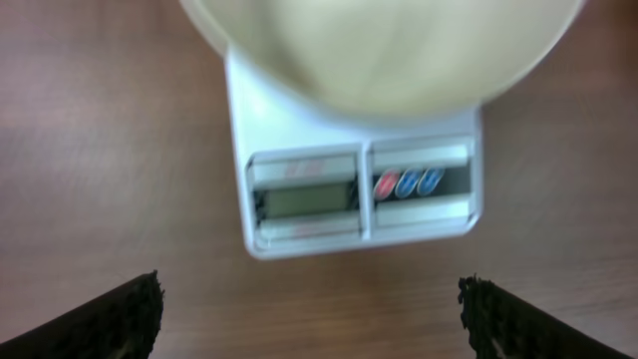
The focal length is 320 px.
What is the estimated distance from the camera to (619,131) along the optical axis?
23.7 cm

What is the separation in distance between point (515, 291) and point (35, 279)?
12.88 inches

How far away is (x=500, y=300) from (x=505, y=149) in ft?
0.58

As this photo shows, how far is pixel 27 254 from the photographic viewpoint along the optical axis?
0.20 metres

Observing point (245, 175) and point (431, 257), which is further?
point (431, 257)

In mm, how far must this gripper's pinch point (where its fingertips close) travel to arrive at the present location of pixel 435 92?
109

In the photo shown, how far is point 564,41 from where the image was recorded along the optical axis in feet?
0.76

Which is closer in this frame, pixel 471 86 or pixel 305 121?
pixel 471 86

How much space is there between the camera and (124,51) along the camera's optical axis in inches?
8.16

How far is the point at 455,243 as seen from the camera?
0.748ft

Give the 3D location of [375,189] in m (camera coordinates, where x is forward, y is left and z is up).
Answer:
(0.202, -0.035, -0.006)

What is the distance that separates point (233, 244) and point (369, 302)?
10.1 centimetres

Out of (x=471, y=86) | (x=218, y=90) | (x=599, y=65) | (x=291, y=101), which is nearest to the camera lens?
(x=471, y=86)

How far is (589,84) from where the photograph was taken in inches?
9.21

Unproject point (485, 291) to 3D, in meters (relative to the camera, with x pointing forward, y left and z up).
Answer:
(0.090, -0.046, -0.031)

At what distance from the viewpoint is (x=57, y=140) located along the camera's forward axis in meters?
0.20

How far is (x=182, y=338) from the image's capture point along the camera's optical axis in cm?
21.4

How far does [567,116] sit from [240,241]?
250 mm

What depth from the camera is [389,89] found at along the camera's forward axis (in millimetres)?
174

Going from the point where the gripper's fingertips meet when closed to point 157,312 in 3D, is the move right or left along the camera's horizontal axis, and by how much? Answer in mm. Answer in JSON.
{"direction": "left", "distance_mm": 46}

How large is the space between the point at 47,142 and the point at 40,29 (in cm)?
7.1

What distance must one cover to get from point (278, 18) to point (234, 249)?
14.5 centimetres

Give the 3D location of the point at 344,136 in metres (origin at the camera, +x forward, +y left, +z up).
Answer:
(0.196, -0.015, 0.027)

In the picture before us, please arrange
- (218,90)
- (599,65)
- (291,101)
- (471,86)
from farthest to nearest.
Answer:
(599,65), (218,90), (291,101), (471,86)

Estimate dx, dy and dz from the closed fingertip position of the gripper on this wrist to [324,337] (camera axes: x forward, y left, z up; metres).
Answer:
(0.127, -0.004, -0.075)

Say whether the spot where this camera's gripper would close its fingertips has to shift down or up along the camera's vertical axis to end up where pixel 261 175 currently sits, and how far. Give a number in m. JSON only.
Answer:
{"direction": "up", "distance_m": 0.037}
